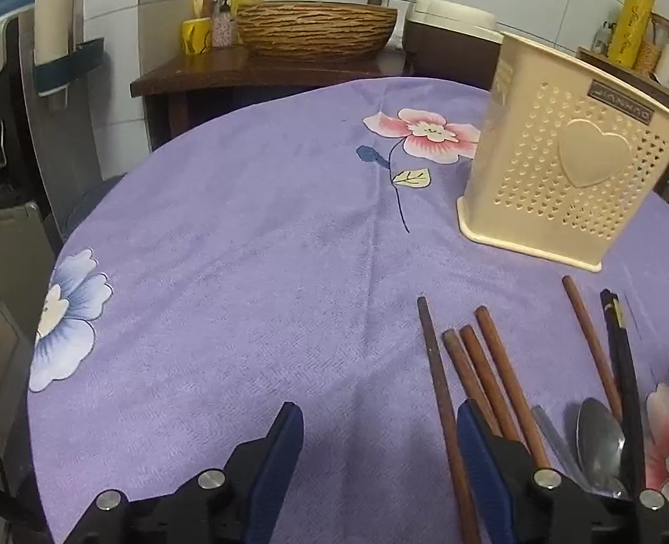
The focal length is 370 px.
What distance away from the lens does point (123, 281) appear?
21.0cm

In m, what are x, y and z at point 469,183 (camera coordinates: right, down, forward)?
(0.105, -0.073, 0.274)

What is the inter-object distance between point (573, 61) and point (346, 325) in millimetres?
204

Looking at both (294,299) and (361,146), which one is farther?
(361,146)

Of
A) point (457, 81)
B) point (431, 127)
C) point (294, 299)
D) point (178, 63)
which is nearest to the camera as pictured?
point (294, 299)

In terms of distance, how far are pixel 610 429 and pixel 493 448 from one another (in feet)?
0.404

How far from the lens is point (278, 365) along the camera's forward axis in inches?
6.93

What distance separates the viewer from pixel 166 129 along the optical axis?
0.847 m

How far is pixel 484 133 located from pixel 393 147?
0.433 feet

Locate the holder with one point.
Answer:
(567, 163)

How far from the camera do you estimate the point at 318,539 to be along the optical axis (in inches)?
4.63

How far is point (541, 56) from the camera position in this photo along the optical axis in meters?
0.161

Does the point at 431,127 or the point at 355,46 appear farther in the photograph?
the point at 355,46

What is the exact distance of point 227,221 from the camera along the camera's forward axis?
10.12 inches

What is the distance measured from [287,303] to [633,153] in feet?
0.810

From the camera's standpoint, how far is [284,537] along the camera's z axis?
117 millimetres

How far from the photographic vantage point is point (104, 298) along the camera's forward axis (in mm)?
199

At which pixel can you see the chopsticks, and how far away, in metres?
(484, 370), 0.178 metres

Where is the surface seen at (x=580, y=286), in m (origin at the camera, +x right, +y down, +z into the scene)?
(0.187, 0.007, 0.237)
